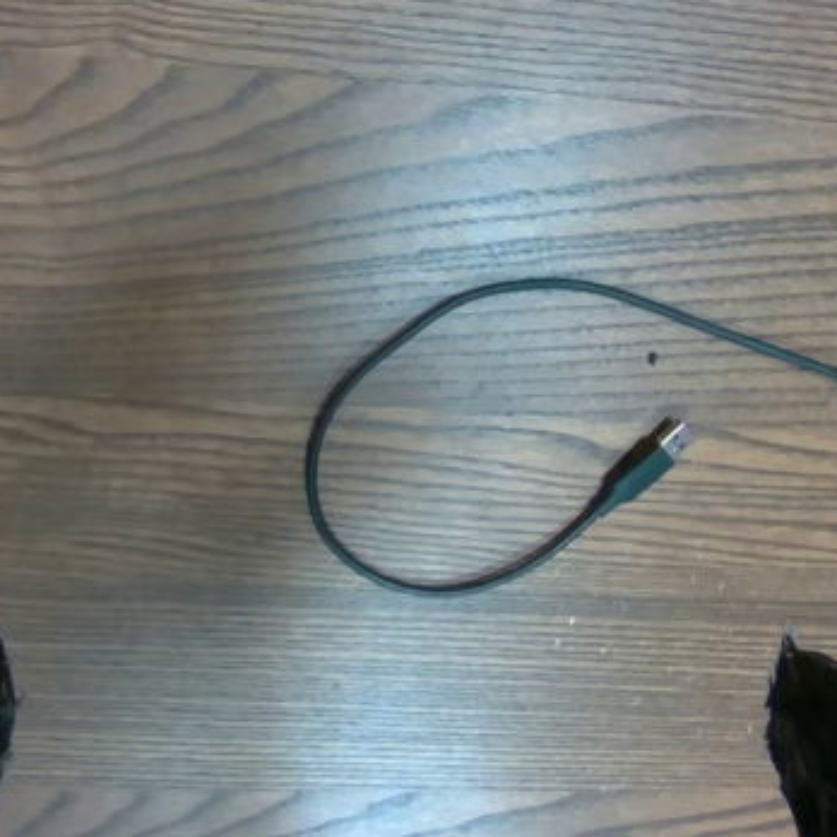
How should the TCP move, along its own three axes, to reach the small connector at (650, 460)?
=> 0.099 m right, 0.085 m down, 0.200 m forward.
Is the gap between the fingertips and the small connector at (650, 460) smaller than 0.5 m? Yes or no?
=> Yes.
